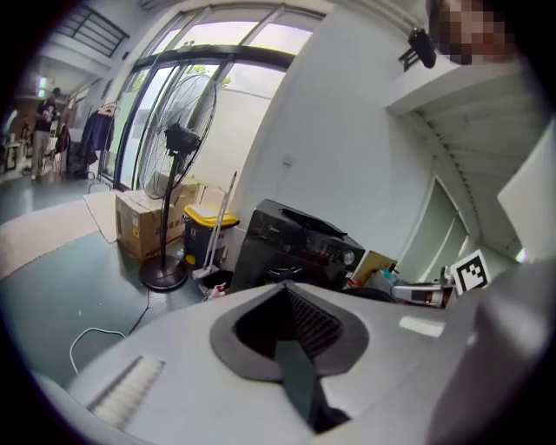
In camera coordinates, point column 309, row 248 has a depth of 55.3 cm.
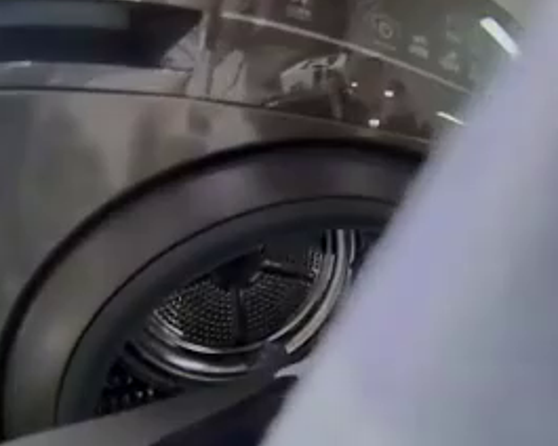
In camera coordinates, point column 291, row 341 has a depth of 71.2 cm.
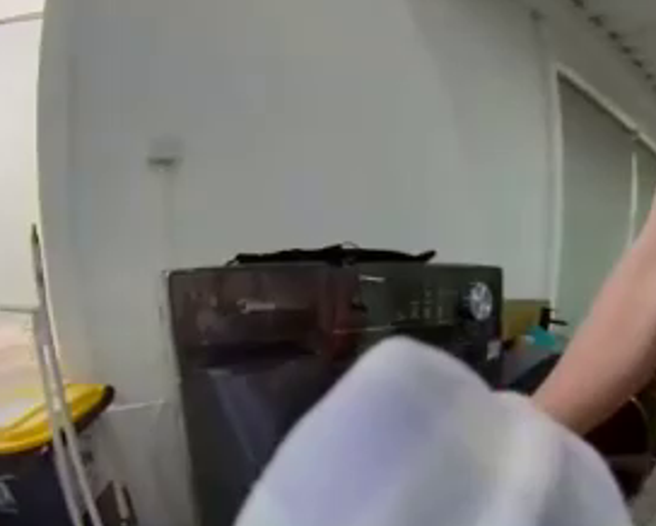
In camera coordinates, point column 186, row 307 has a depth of 41.0 cm.
